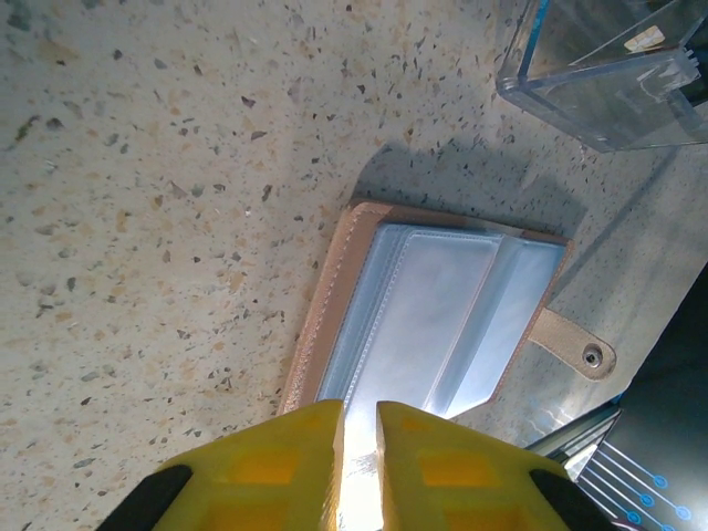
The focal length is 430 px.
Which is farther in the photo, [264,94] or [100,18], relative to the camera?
[264,94]

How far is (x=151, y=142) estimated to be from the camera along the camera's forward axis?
0.084 m

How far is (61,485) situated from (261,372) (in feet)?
0.185

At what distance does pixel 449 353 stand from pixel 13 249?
150 mm

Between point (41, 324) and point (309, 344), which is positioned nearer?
point (41, 324)

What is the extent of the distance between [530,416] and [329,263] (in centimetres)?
30.3

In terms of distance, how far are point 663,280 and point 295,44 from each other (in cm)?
47.6

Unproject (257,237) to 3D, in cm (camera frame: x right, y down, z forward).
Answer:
(-2.5, -0.7, 11.0)

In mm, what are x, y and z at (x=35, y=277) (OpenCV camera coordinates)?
(-61, 2, 82)

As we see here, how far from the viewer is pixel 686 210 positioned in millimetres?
367

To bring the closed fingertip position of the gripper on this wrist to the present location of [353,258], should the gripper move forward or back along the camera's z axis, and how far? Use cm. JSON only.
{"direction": "forward", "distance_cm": 3.1}

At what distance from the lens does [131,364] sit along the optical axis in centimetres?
10.4

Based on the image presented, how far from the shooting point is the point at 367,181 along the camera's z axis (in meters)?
0.125

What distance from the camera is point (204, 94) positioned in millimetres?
86

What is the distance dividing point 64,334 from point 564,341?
0.757ft

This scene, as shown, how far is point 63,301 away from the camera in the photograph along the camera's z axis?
0.287ft

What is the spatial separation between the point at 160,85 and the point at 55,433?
0.082 m

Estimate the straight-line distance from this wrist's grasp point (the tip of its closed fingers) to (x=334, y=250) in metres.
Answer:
0.048

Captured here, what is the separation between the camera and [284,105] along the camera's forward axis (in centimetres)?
9.8

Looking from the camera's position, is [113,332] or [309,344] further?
[309,344]

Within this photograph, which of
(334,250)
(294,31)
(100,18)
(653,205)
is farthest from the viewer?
(653,205)

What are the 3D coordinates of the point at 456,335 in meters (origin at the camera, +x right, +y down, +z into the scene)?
(0.042, 0.029, 0.177)

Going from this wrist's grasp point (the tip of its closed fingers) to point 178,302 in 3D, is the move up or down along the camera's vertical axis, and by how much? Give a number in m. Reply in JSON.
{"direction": "up", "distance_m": 0.025}

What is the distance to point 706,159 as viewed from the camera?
331 mm

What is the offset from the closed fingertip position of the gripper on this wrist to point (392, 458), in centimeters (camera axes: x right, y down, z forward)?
(0.5, -0.5, -2.8)

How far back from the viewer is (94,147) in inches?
3.10

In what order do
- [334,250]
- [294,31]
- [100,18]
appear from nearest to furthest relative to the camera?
1. [100,18]
2. [294,31]
3. [334,250]
